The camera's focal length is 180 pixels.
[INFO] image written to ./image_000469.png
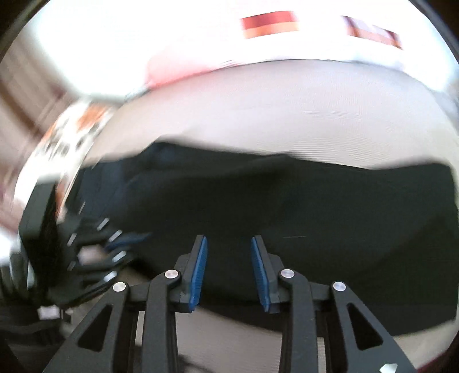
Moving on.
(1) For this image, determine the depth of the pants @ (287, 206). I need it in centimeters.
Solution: Around 17.9 cm.
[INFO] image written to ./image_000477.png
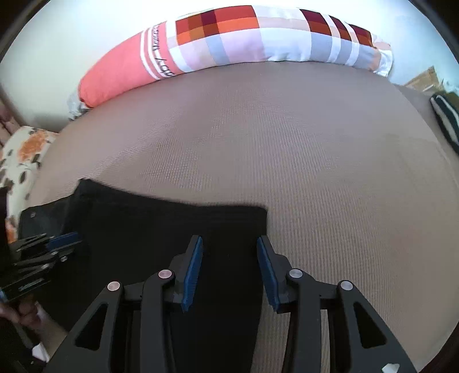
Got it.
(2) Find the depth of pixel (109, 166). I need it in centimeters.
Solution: Its depth is about 23.5 cm.
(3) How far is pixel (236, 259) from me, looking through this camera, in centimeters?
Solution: Somewhere near 13.9 cm.
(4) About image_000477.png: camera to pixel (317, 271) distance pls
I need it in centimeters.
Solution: Its depth is about 12.5 cm.
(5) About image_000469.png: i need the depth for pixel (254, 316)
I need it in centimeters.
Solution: Close to 13.9 cm.
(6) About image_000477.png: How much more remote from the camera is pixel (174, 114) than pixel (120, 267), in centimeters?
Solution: Close to 11.1 cm.
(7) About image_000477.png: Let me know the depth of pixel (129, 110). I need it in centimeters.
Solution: Looks like 31.0 cm.
